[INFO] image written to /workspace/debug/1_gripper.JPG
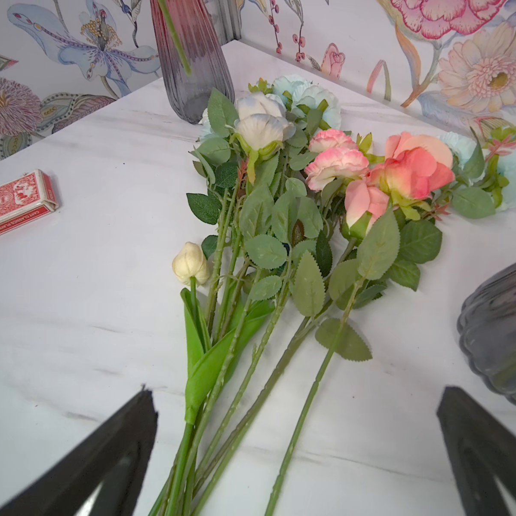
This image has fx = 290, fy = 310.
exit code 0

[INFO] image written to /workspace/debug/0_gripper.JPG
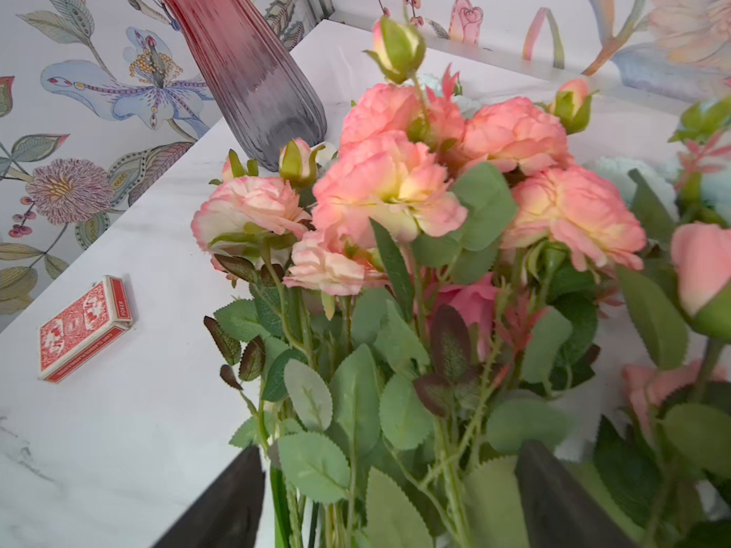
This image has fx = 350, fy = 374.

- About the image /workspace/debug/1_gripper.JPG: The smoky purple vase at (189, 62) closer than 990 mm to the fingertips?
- yep
